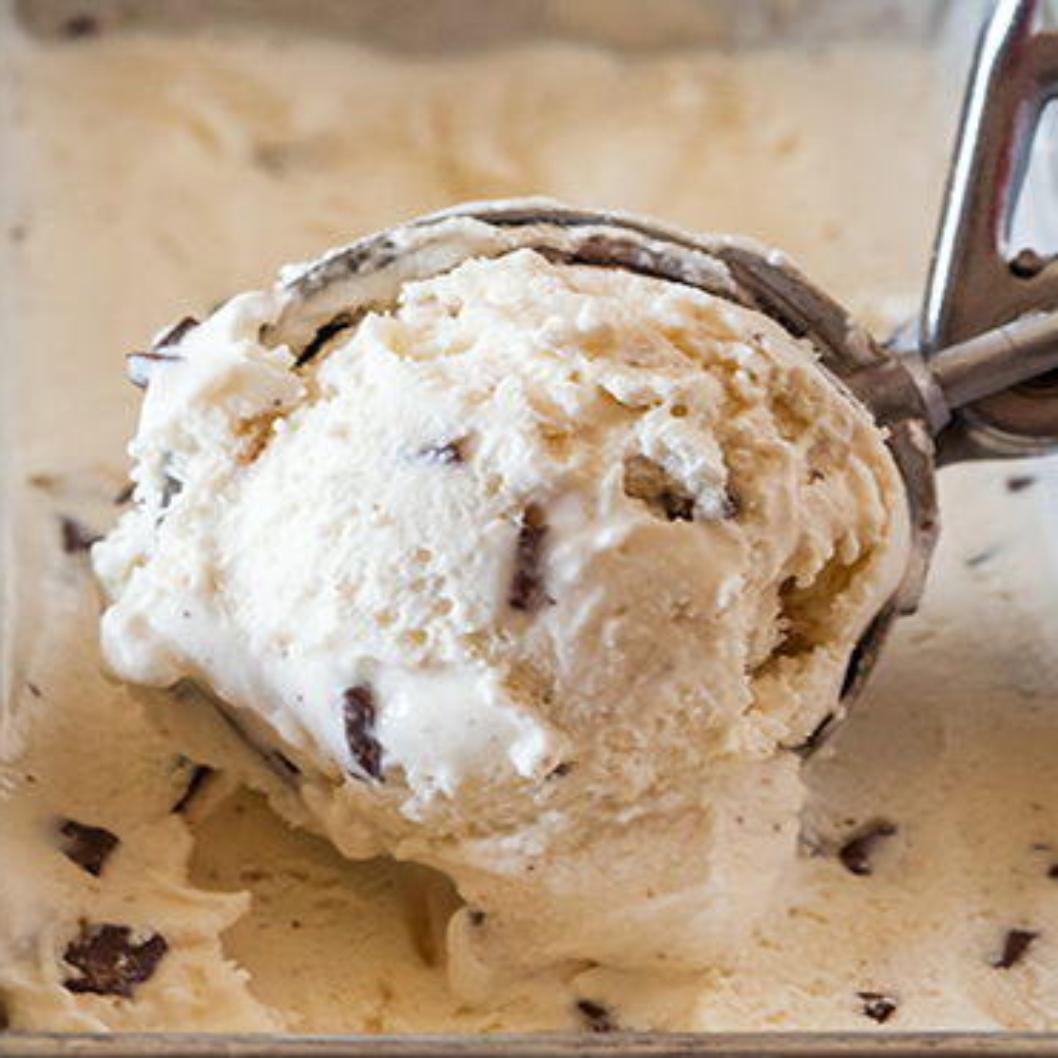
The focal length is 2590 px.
Question: From where this photo was taken, how far away is the ice cream scoop at (511,577)?
Answer: 181 mm

Question: 36 mm of clearance, enough for the ice cream scoop at (511,577)? Write 1 for yes and 0 for no.
Answer: 0

